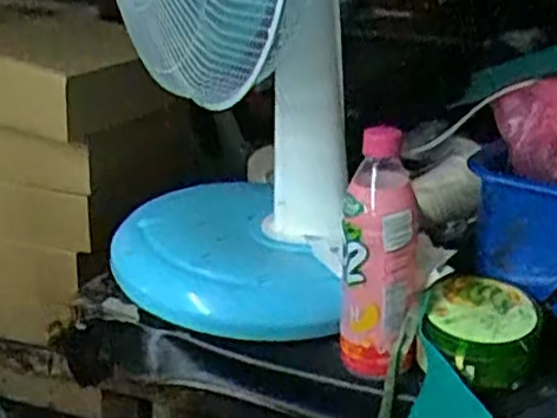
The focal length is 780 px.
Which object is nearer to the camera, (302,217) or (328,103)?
(328,103)

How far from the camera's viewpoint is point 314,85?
703mm

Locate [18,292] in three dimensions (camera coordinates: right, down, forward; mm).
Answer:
(-323, 103, 981)

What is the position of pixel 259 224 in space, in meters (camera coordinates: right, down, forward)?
(-0.020, 0.016, 0.806)

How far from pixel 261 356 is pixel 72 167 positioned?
0.341 metres

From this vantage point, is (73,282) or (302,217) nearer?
(302,217)

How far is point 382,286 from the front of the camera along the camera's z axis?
0.629 m

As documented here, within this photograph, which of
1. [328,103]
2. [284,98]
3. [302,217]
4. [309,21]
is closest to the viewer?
[309,21]

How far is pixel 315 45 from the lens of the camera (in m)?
0.657

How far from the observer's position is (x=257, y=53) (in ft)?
1.882

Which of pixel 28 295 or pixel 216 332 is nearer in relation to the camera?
pixel 216 332

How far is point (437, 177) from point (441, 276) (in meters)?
0.175

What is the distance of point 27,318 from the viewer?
1.007 meters

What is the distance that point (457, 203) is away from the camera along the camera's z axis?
0.803m

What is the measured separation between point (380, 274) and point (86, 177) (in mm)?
440

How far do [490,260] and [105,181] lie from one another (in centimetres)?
48.2

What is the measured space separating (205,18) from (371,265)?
8.97 inches

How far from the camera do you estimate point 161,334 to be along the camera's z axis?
724mm

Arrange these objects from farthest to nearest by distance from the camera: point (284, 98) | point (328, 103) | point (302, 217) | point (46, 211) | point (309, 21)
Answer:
point (46, 211)
point (302, 217)
point (328, 103)
point (284, 98)
point (309, 21)

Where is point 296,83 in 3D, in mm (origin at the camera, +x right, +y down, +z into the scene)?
(16, -107, 668)

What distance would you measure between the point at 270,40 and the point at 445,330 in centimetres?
26.9

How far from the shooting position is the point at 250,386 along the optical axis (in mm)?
693

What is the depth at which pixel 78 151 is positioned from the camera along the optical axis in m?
0.875
